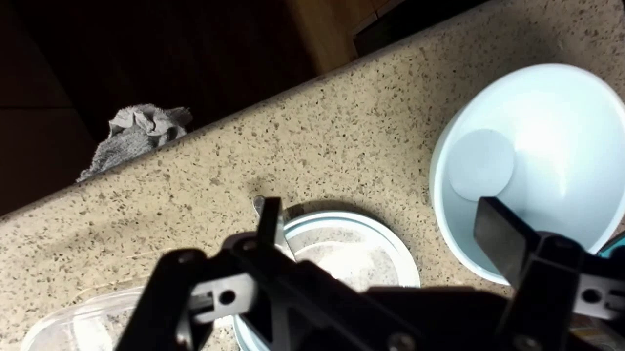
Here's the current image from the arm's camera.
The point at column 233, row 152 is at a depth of 32.4 cm.
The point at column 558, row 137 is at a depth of 34.5 cm.
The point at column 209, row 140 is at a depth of 31.8 cm.
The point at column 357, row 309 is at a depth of 7.9 cm.
